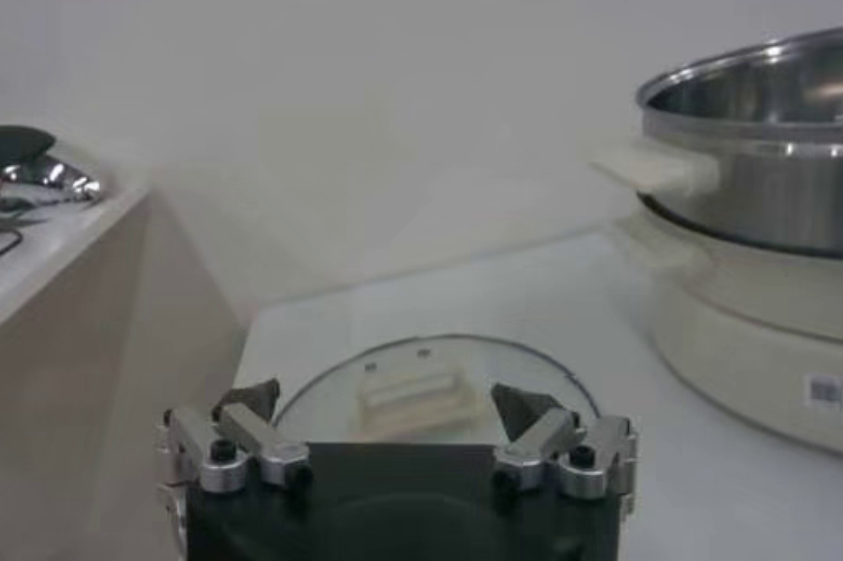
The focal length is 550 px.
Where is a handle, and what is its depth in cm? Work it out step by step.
Location: (653, 166)
Opposite edges: (604, 155), (718, 185)
Apparent span = √((718 - 604)² + (185 - 155)²) = 118 px
Actual span ≈ 7.7 cm
Distance = focal length × actual span / apparent span = 550 × 7.7 / 118 = 35.9 cm
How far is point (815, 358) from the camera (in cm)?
32.3
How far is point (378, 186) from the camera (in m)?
0.68
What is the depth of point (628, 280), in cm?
58.5
